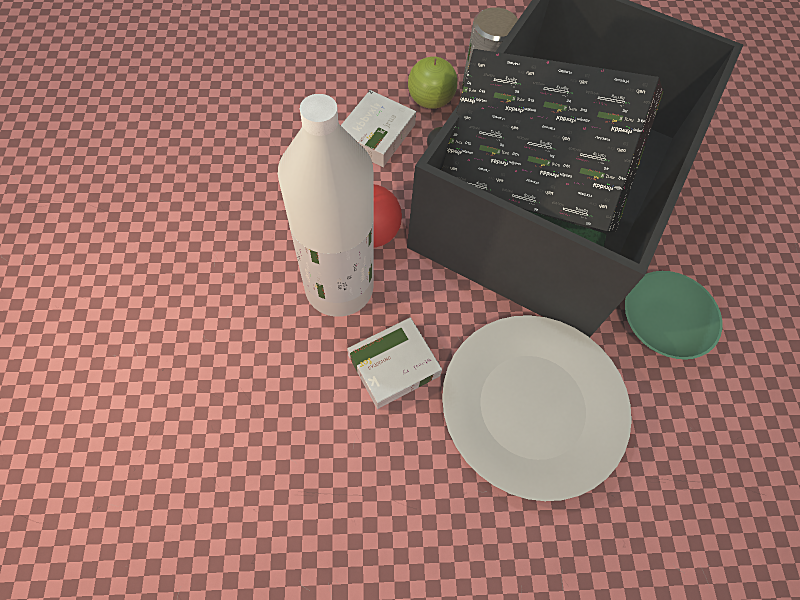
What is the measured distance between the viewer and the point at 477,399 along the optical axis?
682 mm

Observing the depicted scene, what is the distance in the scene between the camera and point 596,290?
2.086ft

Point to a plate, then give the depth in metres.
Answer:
(536, 408), 0.682 metres

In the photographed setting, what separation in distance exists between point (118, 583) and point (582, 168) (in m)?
0.634

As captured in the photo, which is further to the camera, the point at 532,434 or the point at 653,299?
the point at 653,299

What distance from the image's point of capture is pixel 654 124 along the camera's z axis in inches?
34.28

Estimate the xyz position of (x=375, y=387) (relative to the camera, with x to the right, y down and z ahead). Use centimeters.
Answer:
(-2.8, 9.9, 66.1)

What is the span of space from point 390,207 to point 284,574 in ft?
1.407

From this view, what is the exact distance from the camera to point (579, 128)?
596 millimetres

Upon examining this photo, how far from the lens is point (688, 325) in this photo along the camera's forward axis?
737 millimetres

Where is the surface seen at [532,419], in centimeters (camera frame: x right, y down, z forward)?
(15.4, 13.9, 67.6)

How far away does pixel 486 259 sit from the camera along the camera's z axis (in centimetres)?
69.9

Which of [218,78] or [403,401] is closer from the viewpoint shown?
[403,401]

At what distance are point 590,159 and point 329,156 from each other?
0.902ft

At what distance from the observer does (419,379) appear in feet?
2.190

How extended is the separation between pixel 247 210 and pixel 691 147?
0.553 meters

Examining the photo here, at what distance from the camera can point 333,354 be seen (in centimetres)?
70.5

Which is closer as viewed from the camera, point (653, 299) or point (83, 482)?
point (83, 482)
